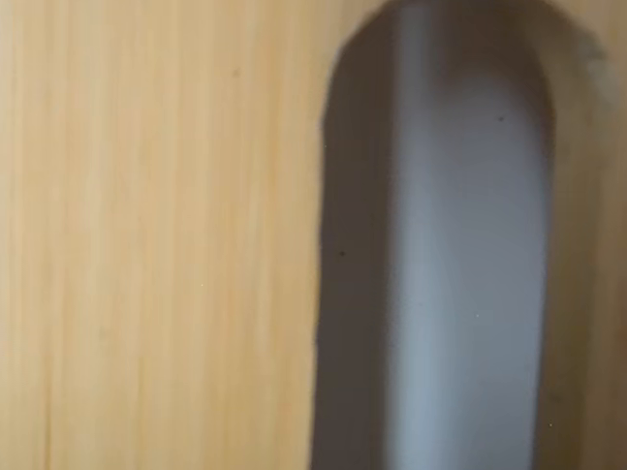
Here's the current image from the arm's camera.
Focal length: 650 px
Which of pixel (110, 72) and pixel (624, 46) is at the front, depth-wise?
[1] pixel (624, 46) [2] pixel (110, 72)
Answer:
[2] pixel (110, 72)
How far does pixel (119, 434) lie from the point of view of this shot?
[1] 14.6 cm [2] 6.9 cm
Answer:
[2] 6.9 cm
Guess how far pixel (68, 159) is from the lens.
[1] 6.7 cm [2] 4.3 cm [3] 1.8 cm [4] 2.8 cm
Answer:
[1] 6.7 cm
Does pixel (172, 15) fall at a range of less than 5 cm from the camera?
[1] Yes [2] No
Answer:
[2] No
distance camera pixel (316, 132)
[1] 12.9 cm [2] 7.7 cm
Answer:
[2] 7.7 cm
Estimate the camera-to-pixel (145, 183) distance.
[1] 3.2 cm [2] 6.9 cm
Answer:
[2] 6.9 cm
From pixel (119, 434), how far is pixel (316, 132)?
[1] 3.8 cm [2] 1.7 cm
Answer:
[1] 3.8 cm
